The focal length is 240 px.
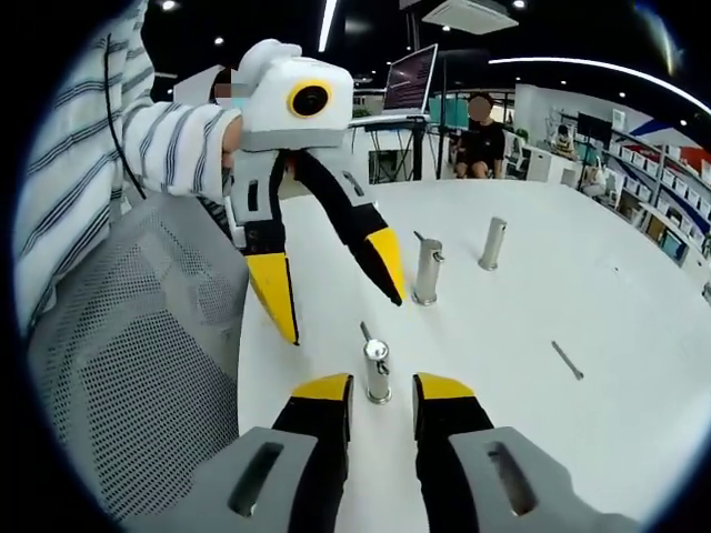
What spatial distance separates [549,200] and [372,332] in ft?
2.188

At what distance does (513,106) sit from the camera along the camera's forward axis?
385.6cm

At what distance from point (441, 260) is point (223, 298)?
24.2 centimetres

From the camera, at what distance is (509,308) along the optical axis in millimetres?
216

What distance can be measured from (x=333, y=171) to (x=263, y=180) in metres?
0.050

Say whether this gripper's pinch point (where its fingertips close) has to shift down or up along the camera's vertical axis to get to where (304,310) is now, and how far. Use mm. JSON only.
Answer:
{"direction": "up", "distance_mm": 22}

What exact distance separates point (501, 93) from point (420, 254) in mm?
6632

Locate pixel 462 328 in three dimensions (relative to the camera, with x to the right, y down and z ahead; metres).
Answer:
(0.085, 0.053, 0.202)

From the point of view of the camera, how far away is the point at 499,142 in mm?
1704

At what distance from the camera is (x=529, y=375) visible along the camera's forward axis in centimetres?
15.1

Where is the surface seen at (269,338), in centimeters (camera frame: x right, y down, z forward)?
(-9.5, 6.3, 19.9)

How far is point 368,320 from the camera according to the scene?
0.710ft

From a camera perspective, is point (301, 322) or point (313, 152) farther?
point (301, 322)

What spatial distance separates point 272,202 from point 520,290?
0.875 feet

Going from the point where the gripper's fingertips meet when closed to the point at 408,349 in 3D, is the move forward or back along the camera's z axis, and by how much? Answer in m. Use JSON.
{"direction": "forward", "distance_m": 0.063}

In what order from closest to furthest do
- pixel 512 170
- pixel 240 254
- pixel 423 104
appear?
pixel 240 254
pixel 423 104
pixel 512 170

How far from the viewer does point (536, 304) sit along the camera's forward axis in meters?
0.215

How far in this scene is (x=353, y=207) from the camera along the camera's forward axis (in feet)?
0.485

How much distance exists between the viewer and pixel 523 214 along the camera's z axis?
0.417 m

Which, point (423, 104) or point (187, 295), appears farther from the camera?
point (423, 104)

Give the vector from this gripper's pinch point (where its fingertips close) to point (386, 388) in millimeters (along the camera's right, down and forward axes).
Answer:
(6, 14, 13)

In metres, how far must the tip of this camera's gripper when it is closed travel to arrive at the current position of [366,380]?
0.047

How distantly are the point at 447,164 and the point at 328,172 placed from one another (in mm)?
2260

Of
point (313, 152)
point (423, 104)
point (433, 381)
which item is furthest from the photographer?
point (423, 104)

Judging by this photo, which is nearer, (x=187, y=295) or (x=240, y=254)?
(x=187, y=295)

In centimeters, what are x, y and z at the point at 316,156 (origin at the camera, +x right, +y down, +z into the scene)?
(-3.9, -8.3, 15.2)

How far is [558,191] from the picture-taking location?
0.619m
